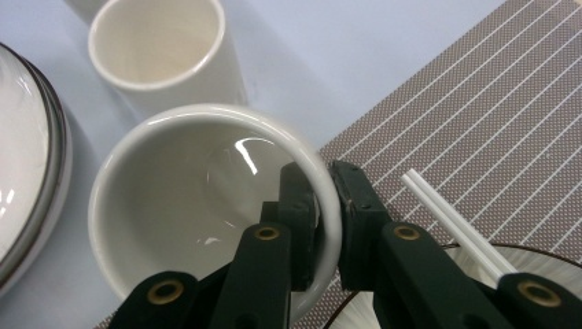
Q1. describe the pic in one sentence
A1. A dark gripper has its jaws on either side of the rim of a round off-white vessel, with other dishes and a striped mat on a pale surface around it.

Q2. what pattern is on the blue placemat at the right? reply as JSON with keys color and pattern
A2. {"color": "brownish grey, not blue", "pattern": "thin white stripes"}

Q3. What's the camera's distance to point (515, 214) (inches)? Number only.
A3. 6.7

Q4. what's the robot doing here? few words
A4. Gripping a piece of crockery by its rim

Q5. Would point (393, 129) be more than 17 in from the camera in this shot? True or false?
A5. false

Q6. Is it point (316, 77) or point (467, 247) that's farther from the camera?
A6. point (316, 77)

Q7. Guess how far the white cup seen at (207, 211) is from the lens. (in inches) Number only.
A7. 5.8

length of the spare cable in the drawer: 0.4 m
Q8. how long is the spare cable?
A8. The spare cable is 0.4 m long.

